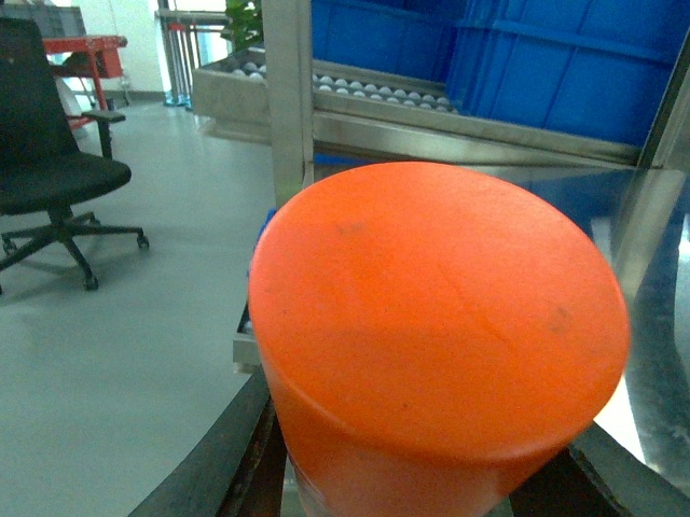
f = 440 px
Which is farther from the spot the photo was taken from, the point at (518, 78) or the point at (185, 462)?
Answer:
point at (518, 78)
Which of the point at (468, 359) and the point at (623, 22) is at the front, depth-wise?
Answer:
point at (468, 359)
How far is the capacitor at (442, 312) from where the picture was taken? [metres] Just the number.
Answer:
0.06
Estimate how far from the lens the point at (538, 305) is. [metres] Just the number.
Answer:
0.06
Of the point at (637, 407) and the point at (280, 306), which one is farther from the camera?
Answer:
point at (637, 407)
